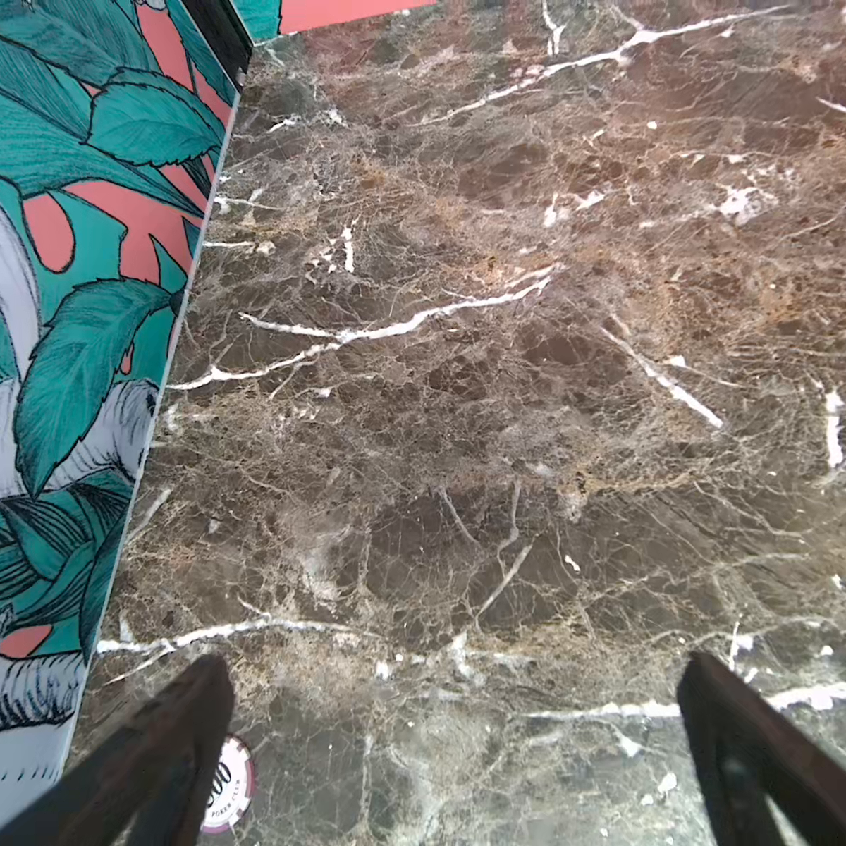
end effector tip to the poker chip distance = 23.1 centimeters
